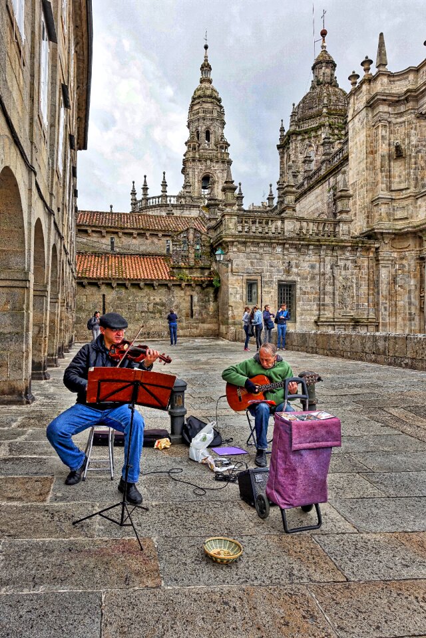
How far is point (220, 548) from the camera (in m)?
2.89
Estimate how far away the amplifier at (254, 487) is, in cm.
371.9
